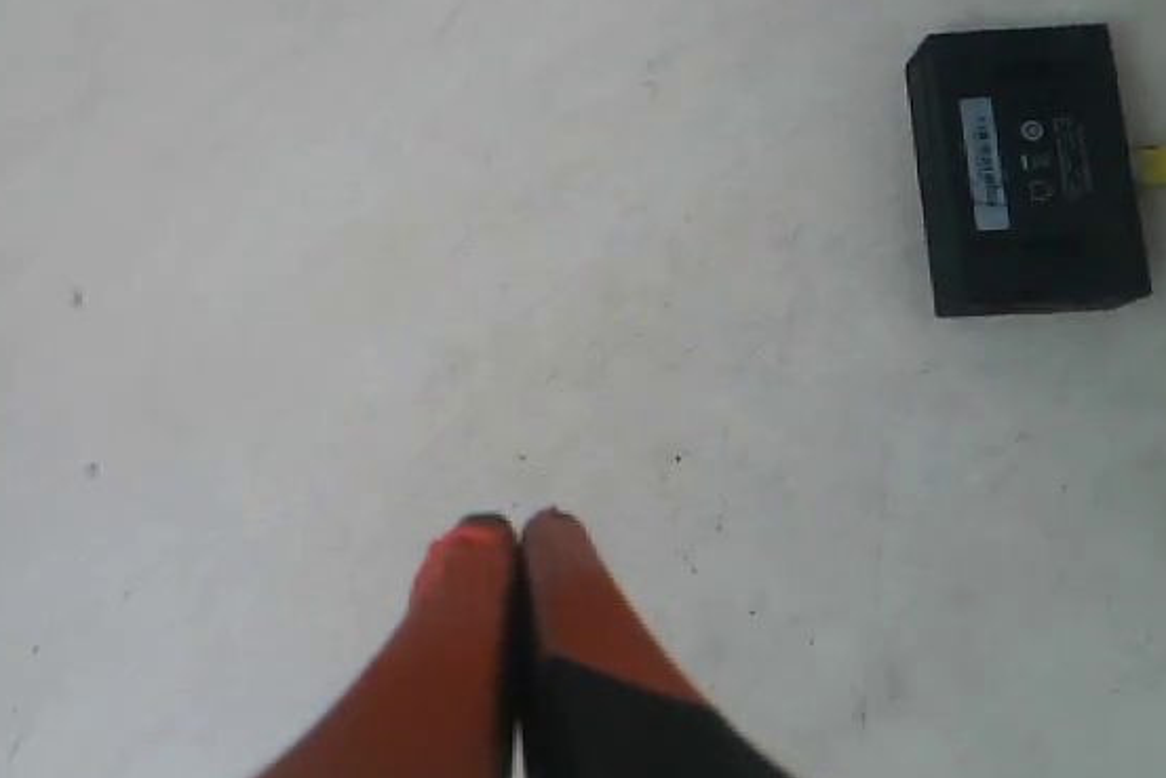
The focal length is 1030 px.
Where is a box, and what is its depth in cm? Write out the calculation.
Location: (1027, 169)
Endpoints: (1008, 31), (1044, 313)
Span in pixels = sqrt((1044 - 1008)^2 + (313 - 31)^2) = 284 px
Real span ≈ 8.3 cm
Depth = focal length * real span / span in pixels = 1030 * 8.3 / 284 = 30.1 cm
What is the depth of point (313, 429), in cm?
32.0
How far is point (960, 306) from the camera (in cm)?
30.2
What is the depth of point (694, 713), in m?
0.08
